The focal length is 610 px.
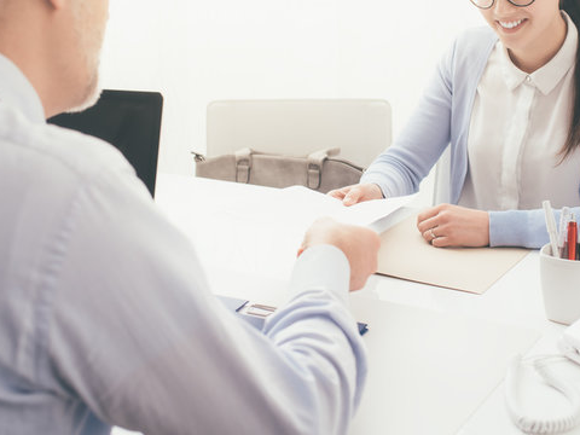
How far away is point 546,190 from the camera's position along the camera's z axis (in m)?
1.40

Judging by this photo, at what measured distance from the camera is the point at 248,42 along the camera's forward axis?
9.06 ft

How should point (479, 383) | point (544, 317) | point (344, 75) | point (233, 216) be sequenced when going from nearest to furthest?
1. point (479, 383)
2. point (544, 317)
3. point (233, 216)
4. point (344, 75)

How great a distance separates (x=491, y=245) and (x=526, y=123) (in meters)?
0.46

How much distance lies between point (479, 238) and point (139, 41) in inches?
78.7

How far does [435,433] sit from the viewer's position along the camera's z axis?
576 mm

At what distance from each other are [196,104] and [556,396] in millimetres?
2486

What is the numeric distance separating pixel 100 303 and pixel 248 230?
31.8 inches

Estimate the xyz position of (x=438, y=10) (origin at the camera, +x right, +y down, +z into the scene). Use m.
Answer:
(0.57, -0.79, 2.35)

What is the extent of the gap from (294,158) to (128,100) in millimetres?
643

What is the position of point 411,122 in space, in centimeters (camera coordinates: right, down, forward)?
(31, -24, 157)

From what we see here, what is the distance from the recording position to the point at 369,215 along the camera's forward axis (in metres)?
1.10

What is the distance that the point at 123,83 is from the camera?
2619 mm

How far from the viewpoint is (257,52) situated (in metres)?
2.76

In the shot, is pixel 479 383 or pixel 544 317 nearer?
pixel 479 383

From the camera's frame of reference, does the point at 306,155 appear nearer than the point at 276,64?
Yes

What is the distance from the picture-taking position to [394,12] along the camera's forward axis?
8.01 ft

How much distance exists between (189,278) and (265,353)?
0.10 m

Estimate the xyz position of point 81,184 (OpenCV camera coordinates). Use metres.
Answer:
(-0.13, -0.02, 0.38)

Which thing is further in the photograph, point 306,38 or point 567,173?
point 306,38

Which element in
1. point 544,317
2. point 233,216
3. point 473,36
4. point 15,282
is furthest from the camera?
point 473,36

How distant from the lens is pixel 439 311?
83cm

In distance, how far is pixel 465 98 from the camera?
4.93 feet
